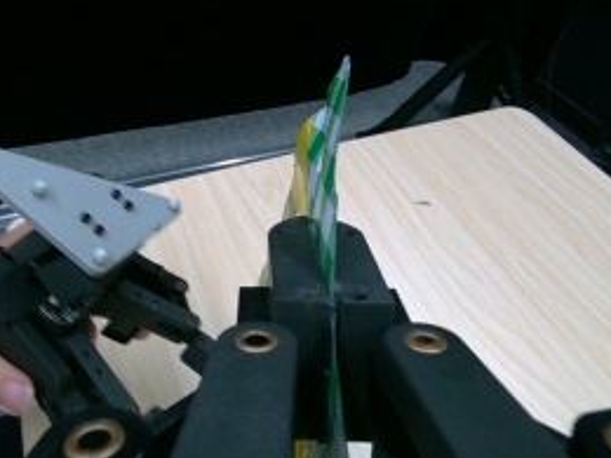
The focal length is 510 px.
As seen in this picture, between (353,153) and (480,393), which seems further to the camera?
(353,153)

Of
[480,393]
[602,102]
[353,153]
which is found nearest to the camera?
[480,393]

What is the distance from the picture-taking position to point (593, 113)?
1.49 meters

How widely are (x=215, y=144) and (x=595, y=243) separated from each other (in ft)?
3.75

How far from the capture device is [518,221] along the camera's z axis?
0.51m

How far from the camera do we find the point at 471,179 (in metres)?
0.54

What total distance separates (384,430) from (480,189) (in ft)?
1.61

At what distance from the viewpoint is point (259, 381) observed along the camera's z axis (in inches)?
2.51

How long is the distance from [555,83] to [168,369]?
4.960 ft

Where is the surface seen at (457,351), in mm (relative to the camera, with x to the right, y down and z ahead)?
(21, 17, 72)

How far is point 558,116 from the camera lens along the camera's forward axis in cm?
156.3

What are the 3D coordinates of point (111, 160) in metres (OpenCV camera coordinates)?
(-0.541, -0.190, 1.384)

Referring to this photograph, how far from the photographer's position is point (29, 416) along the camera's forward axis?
330mm

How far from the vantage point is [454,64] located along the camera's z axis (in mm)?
1434

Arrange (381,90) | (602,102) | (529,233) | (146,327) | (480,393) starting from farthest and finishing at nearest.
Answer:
(381,90) → (602,102) → (529,233) → (146,327) → (480,393)

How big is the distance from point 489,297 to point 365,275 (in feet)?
1.26

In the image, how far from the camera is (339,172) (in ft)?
1.74

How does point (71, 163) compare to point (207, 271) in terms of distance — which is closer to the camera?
point (207, 271)

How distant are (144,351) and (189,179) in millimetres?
190

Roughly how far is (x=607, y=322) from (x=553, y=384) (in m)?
0.09

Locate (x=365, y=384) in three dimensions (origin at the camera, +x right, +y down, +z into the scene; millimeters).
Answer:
(9, 25, 83)

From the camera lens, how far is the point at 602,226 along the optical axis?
51.5 centimetres
